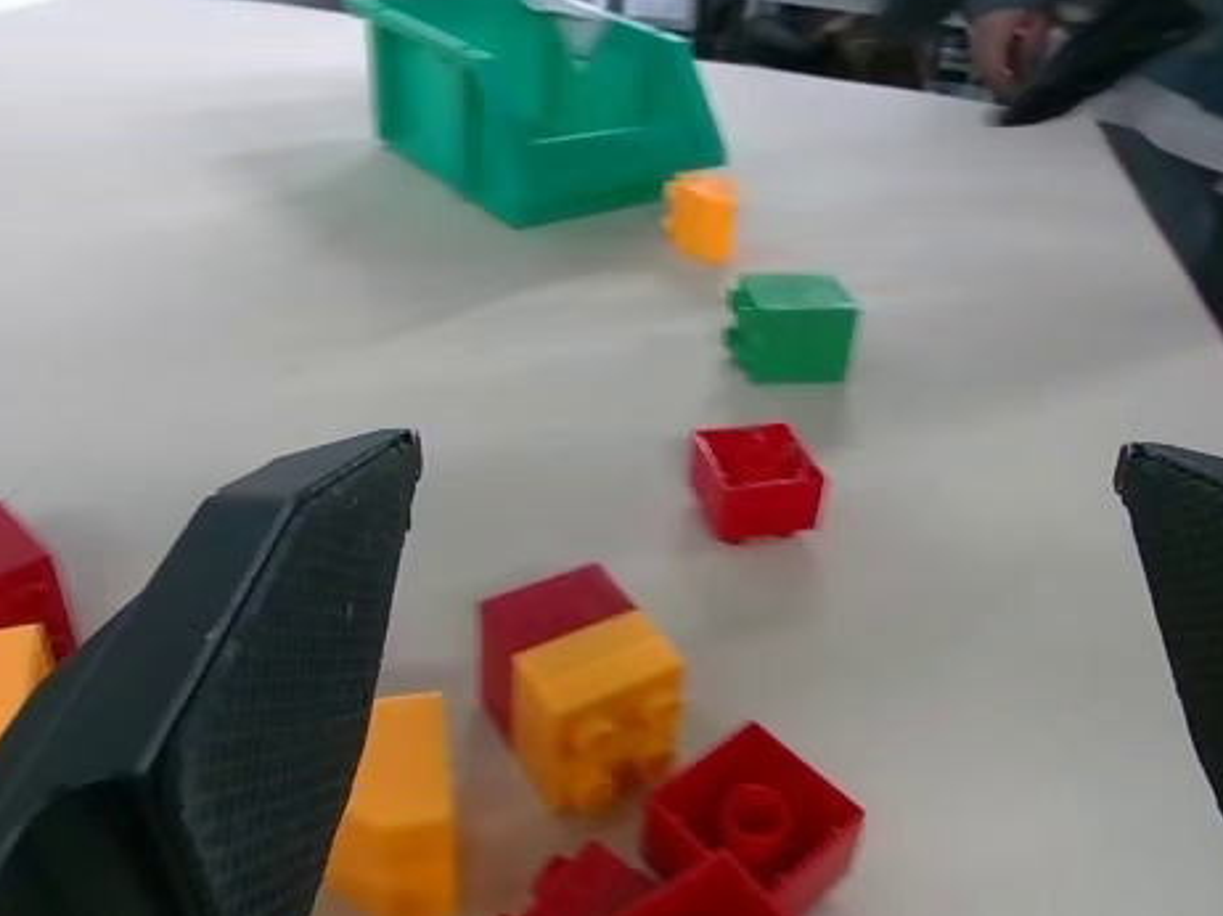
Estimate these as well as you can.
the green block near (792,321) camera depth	35.3 cm
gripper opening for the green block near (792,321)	4.4 cm
